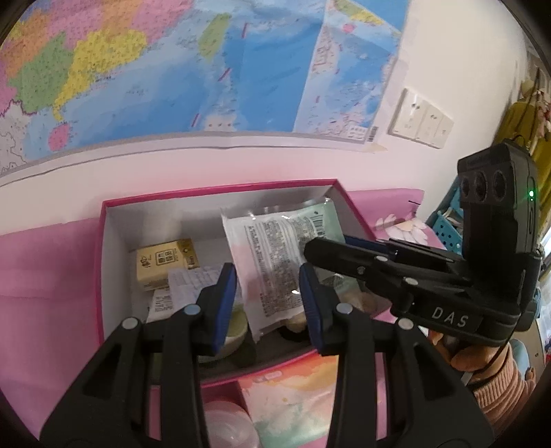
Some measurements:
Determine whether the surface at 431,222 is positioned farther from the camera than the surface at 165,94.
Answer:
yes
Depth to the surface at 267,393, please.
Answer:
12.9 cm
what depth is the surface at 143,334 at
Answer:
6.2 cm
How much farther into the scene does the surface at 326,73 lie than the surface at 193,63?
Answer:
4.8 cm
